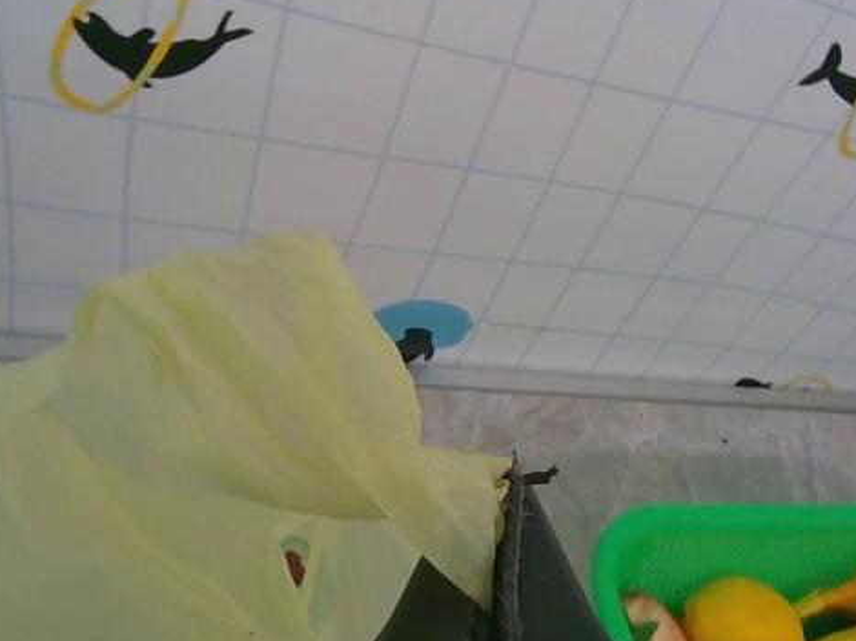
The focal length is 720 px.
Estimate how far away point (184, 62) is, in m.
0.415
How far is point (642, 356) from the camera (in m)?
0.708
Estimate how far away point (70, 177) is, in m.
0.451
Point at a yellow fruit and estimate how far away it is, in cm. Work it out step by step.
Location: (740, 623)
Opposite edges: (685, 628), (796, 618)
Span in pixels = √((796 - 685)² + (628 - 618)²) = 111 px
Physical span ≈ 7.7 cm
Depth = focal length × physical span / span in pixels = 720 × 7.7 / 111 = 49.9 cm
